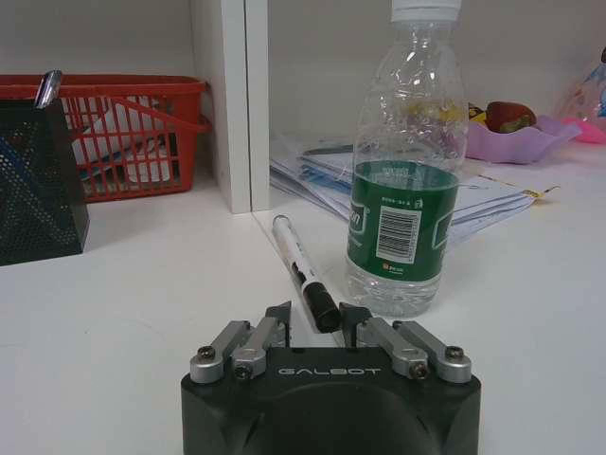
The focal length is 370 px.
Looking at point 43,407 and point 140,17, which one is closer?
point 43,407

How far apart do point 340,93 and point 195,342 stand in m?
0.490

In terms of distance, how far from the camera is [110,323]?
0.213 m

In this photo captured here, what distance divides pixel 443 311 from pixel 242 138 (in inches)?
8.56

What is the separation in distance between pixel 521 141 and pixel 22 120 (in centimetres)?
56.4

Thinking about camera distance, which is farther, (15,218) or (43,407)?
(15,218)

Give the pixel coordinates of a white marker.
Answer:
(298, 261)

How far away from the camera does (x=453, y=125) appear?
0.174 m

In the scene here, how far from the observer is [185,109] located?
14.32 inches

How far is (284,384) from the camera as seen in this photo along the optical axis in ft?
0.377

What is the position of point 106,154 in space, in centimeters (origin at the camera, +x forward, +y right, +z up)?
(36.0, -18.6, 7.5)

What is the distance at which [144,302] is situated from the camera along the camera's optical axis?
0.231 m

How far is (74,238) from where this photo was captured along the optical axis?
278mm

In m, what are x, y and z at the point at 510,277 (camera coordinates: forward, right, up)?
(0.268, 0.156, -0.034)

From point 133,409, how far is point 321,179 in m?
0.279

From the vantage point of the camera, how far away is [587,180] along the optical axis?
0.487 metres

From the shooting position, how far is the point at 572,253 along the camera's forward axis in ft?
0.991

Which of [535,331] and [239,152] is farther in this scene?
[239,152]

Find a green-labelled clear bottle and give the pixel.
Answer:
[407, 181]
